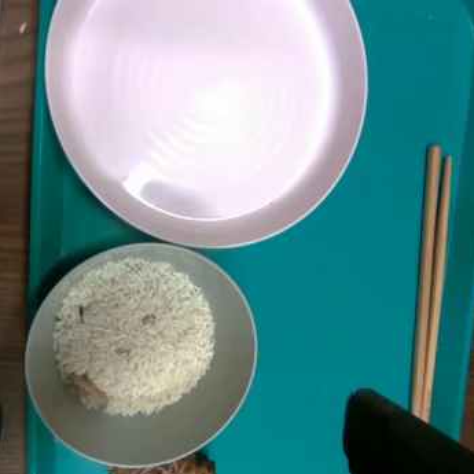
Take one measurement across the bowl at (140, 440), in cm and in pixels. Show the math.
Real size: about 12.1 cm
Edges: (26, 355), (256, 355)
Apparent size = 256 - 26 = 230 px
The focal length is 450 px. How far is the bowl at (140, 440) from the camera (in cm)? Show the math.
Depth = focal length * real size / apparent size = 450 * 12.1 / 230 = 23.7 cm
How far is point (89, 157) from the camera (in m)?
0.246
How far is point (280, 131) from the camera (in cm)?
27.2
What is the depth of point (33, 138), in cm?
23.9
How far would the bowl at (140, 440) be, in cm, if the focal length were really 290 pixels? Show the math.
Depth = focal length * real size / apparent size = 290 * 12.1 / 230 = 15.3 cm
